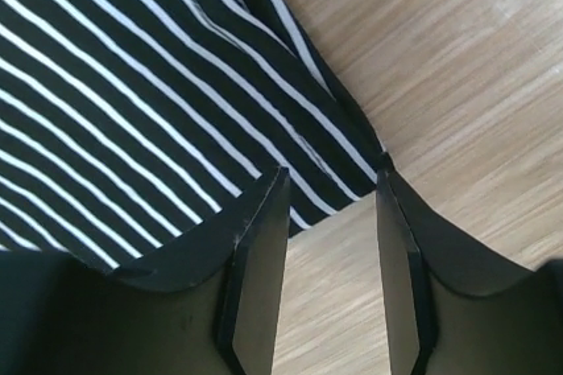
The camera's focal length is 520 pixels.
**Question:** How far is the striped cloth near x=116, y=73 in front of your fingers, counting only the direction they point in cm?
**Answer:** Looks like 3 centimetres.

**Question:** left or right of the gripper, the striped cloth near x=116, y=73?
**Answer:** Left for the striped cloth near x=116, y=73.

